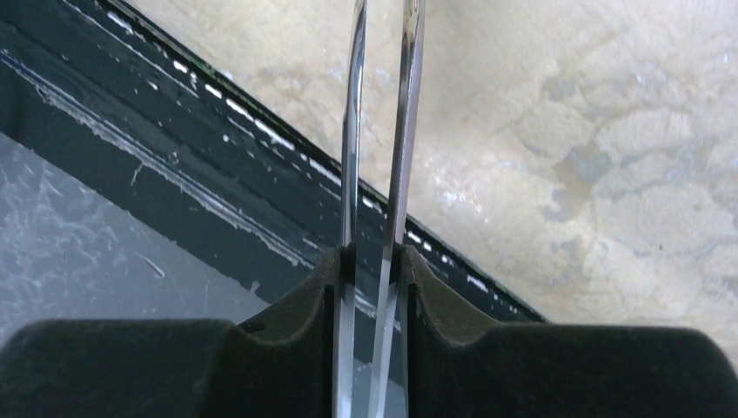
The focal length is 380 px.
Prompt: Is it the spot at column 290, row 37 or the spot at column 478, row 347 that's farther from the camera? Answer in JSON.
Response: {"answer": "spot at column 290, row 37"}

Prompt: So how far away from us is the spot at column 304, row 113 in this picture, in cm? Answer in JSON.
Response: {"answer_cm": 20.7}

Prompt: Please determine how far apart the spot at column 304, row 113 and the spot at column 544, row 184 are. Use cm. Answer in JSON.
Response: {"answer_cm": 13.8}

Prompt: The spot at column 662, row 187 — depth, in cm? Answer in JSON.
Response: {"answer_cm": 20.0}

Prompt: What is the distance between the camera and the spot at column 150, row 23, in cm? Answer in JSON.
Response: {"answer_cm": 19.4}

